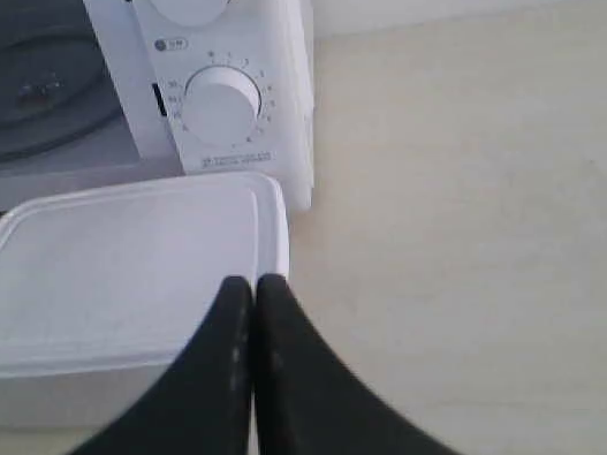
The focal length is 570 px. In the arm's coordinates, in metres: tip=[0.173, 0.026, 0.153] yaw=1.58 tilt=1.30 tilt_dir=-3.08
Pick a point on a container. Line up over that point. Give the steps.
Container: at (108, 279)
Spot straight below the gripper: below the image
Error right in the image ≈ -0.102 m
Error up in the image ≈ 0.136 m
Image right, in the arm's axes = (cos(yaw), sin(yaw)) = (cos(1.58), sin(1.58)) = (-0.009, 1.000)
Image up, in the arm's axes = (-sin(yaw), cos(yaw)) = (-1.000, -0.009)
Move = error right × image right + error up × image up = -0.102 × (-0.009, 1.000) + 0.136 × (-1.000, -0.009) = (-0.135, -0.103) m
New position = tip + move = (0.173, 0.026) + (-0.135, -0.103) = (0.038, -0.077) m
Length of the move = √((-0.135)² + (-0.103)²) = 0.170 m
Lined up before the move (within 0.02 m)? 0.170 ≥ 0.02, so no
